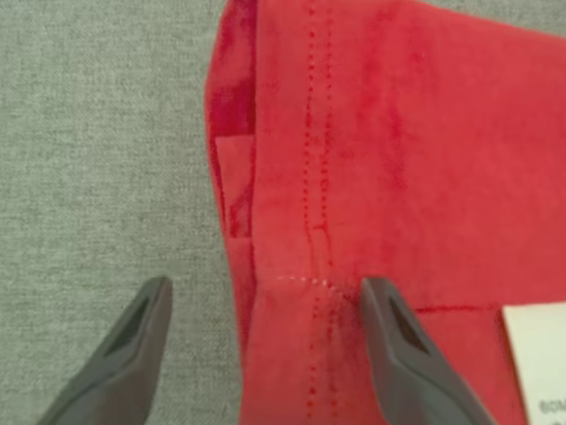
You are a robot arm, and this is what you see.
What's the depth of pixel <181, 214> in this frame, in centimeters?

About 12.1 cm

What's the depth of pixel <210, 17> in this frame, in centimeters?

About 13.9 cm

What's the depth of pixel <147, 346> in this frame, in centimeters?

About 8.3 cm

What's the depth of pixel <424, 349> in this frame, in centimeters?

About 8.0 cm

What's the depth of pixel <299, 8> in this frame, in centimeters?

About 10.8 cm

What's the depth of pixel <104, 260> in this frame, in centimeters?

About 11.8 cm

